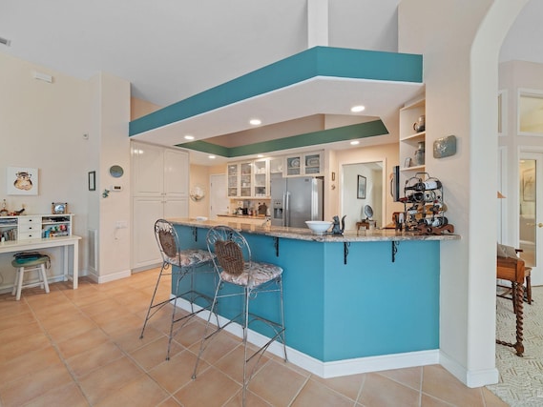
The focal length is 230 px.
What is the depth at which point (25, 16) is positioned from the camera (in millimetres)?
2575

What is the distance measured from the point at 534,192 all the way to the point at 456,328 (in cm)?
337

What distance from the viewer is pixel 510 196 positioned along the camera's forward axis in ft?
10.9

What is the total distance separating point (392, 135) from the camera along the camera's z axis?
3654 mm

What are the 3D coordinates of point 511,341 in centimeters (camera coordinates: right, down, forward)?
(216, 125, 211)

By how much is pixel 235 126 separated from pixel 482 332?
319 centimetres

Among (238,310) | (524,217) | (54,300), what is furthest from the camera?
(524,217)

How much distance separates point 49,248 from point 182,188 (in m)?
2.21

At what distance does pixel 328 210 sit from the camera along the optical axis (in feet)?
15.6

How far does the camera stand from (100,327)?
2.36m

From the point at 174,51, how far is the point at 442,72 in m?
3.11

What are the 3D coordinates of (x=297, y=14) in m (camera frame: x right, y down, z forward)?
(0.27, -2.00, 2.48)

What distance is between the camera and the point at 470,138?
1.60m

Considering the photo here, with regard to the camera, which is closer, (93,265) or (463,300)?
(463,300)

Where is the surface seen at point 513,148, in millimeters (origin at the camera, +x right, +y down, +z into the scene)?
(3474, -794, 3342)

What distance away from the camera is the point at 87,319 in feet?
8.23

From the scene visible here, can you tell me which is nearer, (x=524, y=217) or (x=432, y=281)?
(x=432, y=281)

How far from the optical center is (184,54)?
3192mm

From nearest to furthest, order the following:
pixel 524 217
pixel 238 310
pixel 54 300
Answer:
1. pixel 238 310
2. pixel 54 300
3. pixel 524 217

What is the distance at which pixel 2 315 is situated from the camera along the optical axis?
2571 mm

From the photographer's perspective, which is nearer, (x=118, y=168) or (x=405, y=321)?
(x=405, y=321)

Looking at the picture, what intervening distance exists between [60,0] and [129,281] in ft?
11.5

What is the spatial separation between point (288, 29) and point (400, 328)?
3200 millimetres
